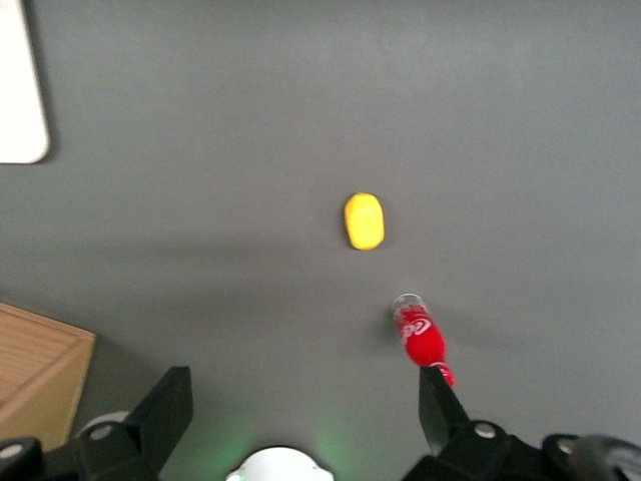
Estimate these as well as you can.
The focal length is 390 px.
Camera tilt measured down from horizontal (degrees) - 74 degrees
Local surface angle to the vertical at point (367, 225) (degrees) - 84 degrees
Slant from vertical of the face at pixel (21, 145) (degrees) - 89 degrees
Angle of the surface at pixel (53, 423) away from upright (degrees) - 2 degrees
